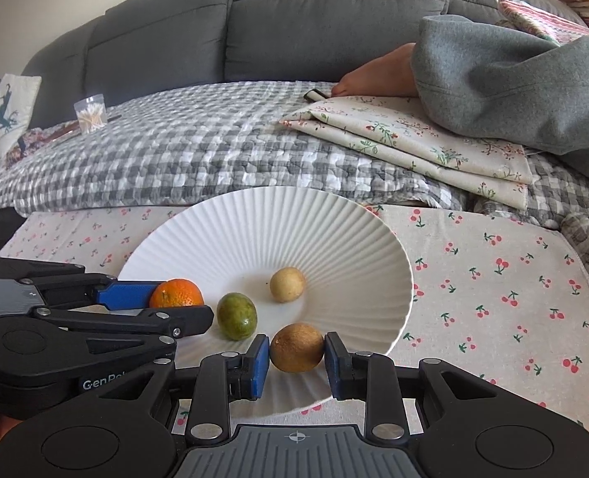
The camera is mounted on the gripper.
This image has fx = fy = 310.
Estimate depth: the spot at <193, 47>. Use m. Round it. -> The spot at <193, 47> has a depth from the camera of 0.76 m.
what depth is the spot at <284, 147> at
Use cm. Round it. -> Relative to the camera, the spot at <284, 147> sits at a depth of 36 cm.
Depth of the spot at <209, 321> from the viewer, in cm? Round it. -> The distance from the camera to the spot at <209, 321> is 19 cm.
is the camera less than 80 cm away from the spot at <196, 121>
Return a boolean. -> true
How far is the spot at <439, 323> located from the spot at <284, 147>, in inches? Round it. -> The spot at <284, 147> lies at a distance from the spot at <439, 323> of about 10 in.
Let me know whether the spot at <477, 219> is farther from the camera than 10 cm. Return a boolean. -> true
